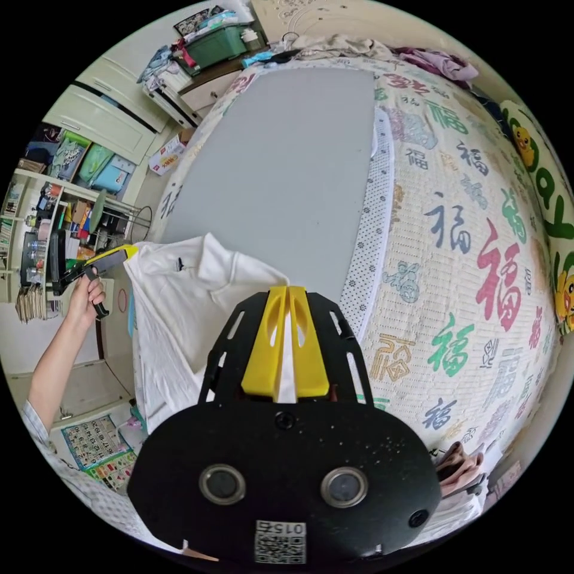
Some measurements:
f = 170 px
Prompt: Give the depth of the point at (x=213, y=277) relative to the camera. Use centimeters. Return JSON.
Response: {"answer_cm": 34.1}

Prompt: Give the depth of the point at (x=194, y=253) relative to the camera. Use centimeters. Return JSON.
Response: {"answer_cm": 35.0}

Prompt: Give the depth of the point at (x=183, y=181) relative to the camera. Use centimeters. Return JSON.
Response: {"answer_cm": 41.3}

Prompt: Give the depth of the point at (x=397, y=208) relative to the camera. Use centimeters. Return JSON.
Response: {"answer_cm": 26.5}

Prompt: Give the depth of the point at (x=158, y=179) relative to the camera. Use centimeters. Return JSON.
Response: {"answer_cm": 119.0}

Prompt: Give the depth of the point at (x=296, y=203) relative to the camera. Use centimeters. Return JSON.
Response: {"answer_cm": 30.4}

